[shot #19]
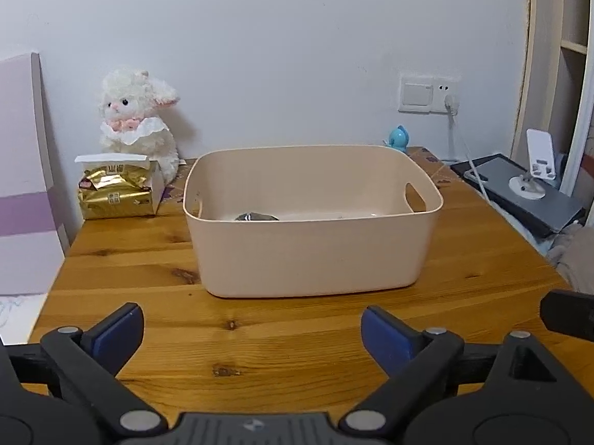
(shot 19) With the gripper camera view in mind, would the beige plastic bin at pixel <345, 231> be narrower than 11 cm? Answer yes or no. No.
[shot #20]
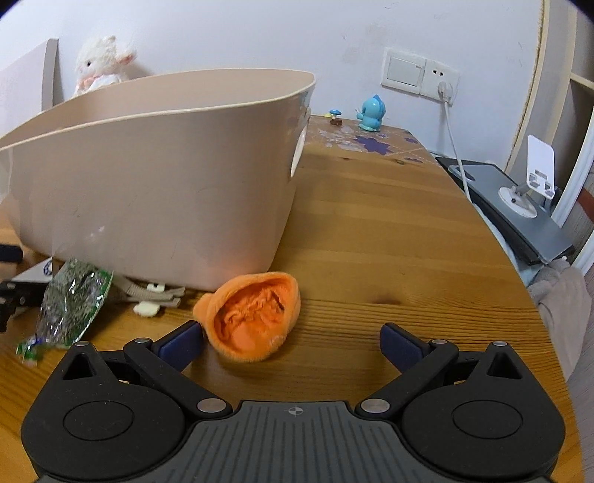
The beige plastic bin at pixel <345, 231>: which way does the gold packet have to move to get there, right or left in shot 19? Right.
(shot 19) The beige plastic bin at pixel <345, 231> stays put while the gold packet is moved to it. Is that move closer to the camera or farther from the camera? Closer.
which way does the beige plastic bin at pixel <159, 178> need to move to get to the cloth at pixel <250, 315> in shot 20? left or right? Right.
